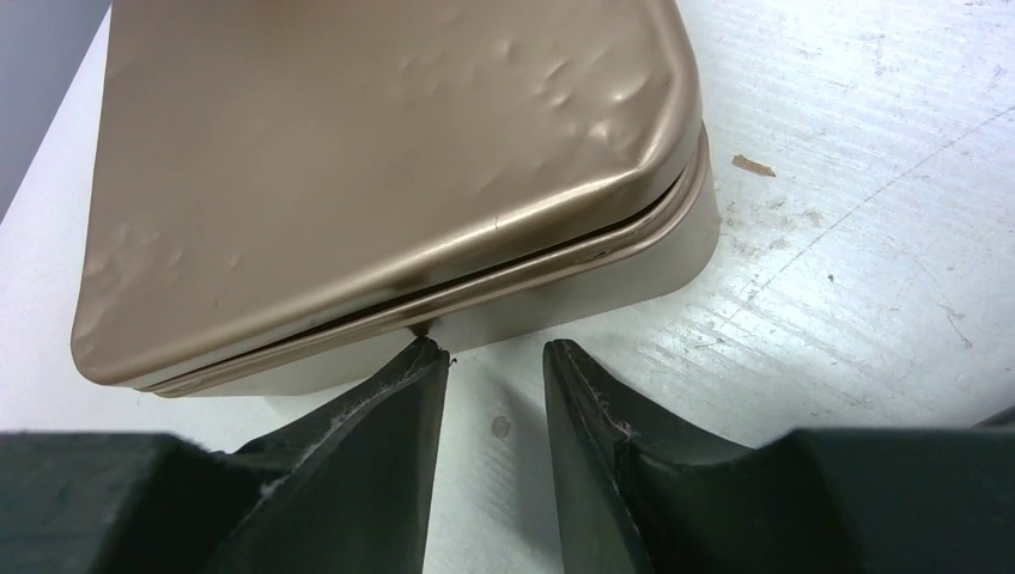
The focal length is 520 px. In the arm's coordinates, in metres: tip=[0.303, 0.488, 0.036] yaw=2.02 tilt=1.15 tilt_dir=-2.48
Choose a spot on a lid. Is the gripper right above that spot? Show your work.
Lid: at (357, 148)
Where the gripper would land: (523, 356)
Gap right in the picture ≈ -0.012 m
Gap up in the picture ≈ 0.042 m
Picture right, in the arm's axes = (cos(yaw), sin(yaw)) = (cos(2.02), sin(2.02)) = (-0.434, 0.901)
Picture up, in the arm's axes = (-sin(yaw), cos(yaw)) = (-0.901, -0.434)
Move = gap right · picture right + gap up · picture up = -0.012 · (-0.434, 0.901) + 0.042 · (-0.901, -0.434) = (-0.033, -0.029) m
Goal = tip + move = (0.303, 0.488) + (-0.033, -0.029) = (0.270, 0.459) m
Distance to move = √((-0.033)² + (-0.029)²) = 0.044 m
Lined up (within 0.02 m)? 0.044 ≥ 0.02, so no
